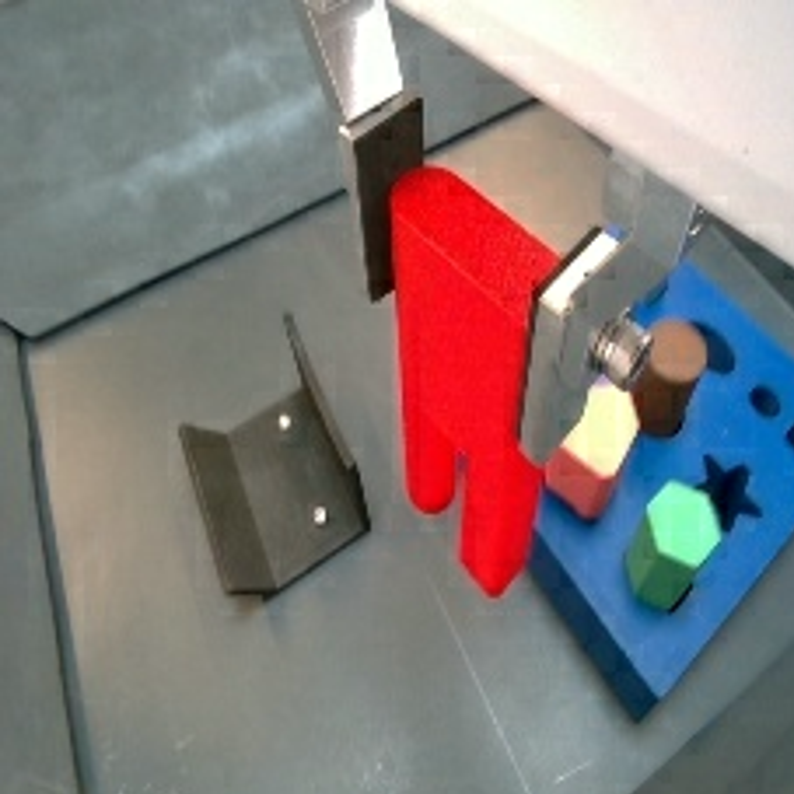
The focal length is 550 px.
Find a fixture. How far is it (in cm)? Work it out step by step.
Position in the image: (271, 463)
Edges: (195, 491), (330, 432)
Apparent span = sqrt((330 - 195)**2 + (491 - 432)**2) = 147 px
Actual span ~ 10.7 cm
Depth = focal length * actual span / apparent span = 550 * 10.7 / 147 = 40.0 cm
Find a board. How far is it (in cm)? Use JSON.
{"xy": [753, 526], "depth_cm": 35.9}
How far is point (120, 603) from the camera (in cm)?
40.4
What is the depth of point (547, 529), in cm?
36.3
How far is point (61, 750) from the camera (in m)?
0.349
